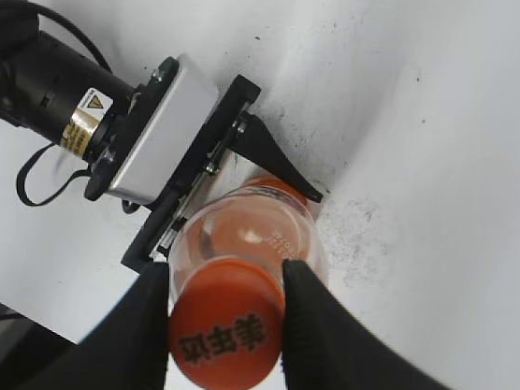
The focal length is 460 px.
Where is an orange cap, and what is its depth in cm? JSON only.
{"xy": [226, 317], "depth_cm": 10.7}
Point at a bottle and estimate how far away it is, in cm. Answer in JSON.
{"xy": [208, 334], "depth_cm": 10.7}
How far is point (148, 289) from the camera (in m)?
0.100
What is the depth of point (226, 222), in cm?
15.4
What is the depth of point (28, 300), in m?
0.388
